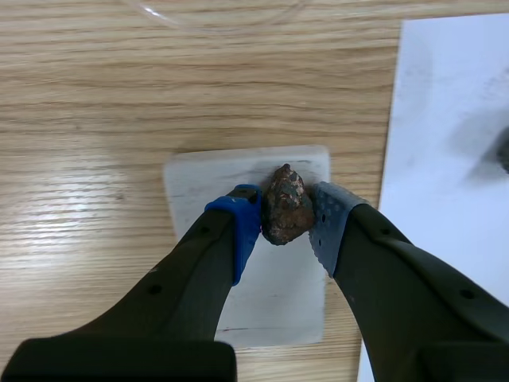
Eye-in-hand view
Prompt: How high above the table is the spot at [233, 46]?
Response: 0 cm.

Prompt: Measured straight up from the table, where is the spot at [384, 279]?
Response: 5 cm.

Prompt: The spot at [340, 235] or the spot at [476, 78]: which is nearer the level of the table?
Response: The spot at [476, 78].

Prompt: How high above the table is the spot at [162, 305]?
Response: 6 cm.

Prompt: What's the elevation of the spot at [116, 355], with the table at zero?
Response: 8 cm.

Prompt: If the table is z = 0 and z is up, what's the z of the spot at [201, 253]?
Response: 4 cm.

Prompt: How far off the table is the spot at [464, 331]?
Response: 7 cm.

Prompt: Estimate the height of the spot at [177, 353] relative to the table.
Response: 8 cm.

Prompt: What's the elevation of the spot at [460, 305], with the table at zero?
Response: 7 cm.

